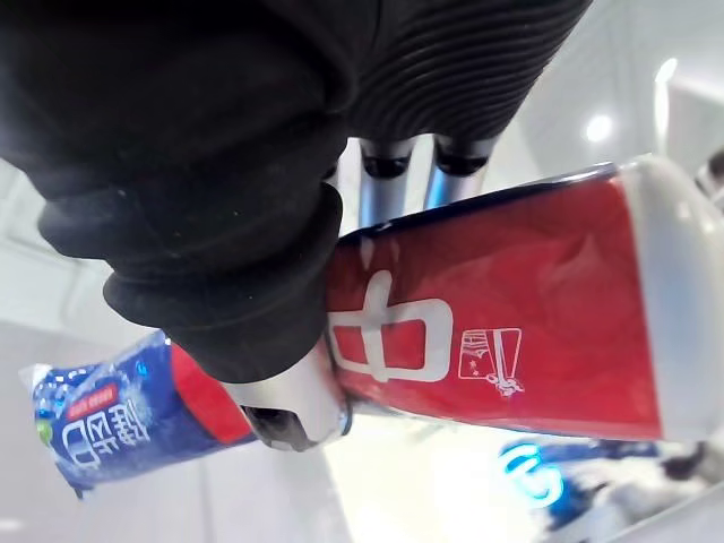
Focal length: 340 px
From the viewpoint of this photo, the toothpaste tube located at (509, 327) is 73 mm away.
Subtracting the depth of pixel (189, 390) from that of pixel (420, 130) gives -20 mm.
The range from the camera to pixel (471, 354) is 75 mm.
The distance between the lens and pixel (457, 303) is 75 mm.
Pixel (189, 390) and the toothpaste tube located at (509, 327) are 91 mm apart.
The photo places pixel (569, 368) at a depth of 69 mm.
